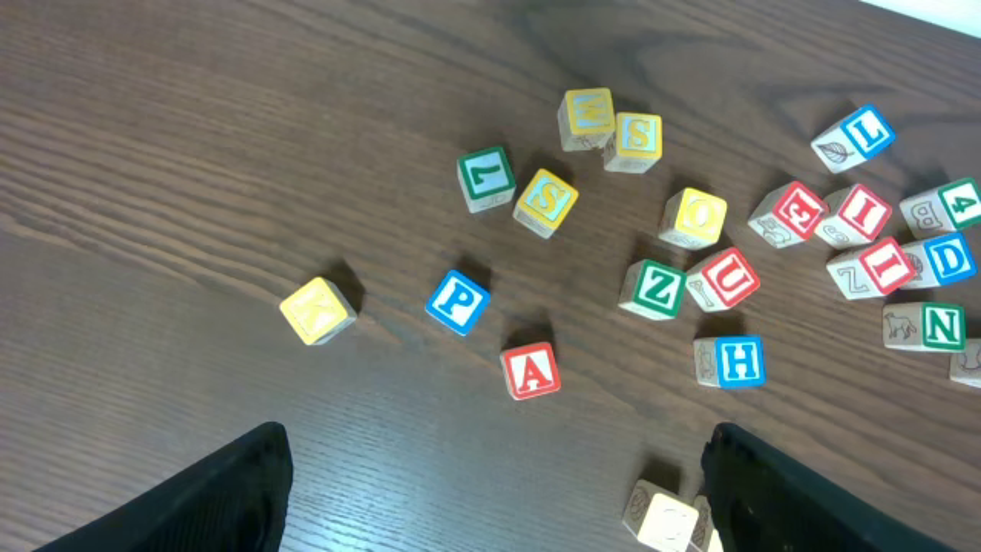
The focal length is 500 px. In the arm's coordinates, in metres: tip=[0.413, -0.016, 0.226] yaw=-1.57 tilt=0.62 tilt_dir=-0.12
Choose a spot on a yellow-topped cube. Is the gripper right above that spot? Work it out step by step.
Yellow-topped cube: at (587, 121)
Going straight down, the gripper lands at: (460, 385)
Offset right in the picture ≈ 0.077 m
Offset up in the picture ≈ 0.170 m
Picture right, in the arm's axes = (cos(yaw), sin(yaw)) = (cos(-1.57), sin(-1.57)) = (0.001, -1.000)
Picture up, in the arm's axes = (-sin(yaw), cos(yaw)) = (1.000, 0.001)
Move = offset right × picture right + offset up × picture up = 0.077 × (0.001, -1.000) + 0.170 × (1.000, 0.001) = (0.170, -0.077) m
Goal = tip + move = (0.413, -0.016) + (0.170, -0.077) = (0.583, -0.093) m
Length of the move = √(0.170² + (-0.077)²) = 0.187 m
Lined up (within 0.02 m)? 0.187 ≥ 0.02, so no
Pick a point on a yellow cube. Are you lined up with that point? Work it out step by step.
Yellow cube: at (546, 201)
Going straight down, the gripper lands at: (460, 385)
Offset right in the picture ≈ 0.050 m
Offset up in the picture ≈ 0.115 m
Picture right, in the arm's axes = (cos(yaw), sin(yaw)) = (cos(-1.57), sin(-1.57)) = (0.001, -1.000)
Picture up, in the arm's axes = (-sin(yaw), cos(yaw)) = (1.000, 0.001)
Move = offset right × picture right + offset up × picture up = 0.050 × (0.001, -1.000) + 0.115 × (1.000, 0.001) = (0.115, -0.050) m
Goal = tip + move = (0.413, -0.016) + (0.115, -0.050) = (0.528, -0.066) m
Length of the move = √(0.115² + (-0.050)²) = 0.125 m
Lined up (within 0.02 m)? 0.125 ≥ 0.02, so no
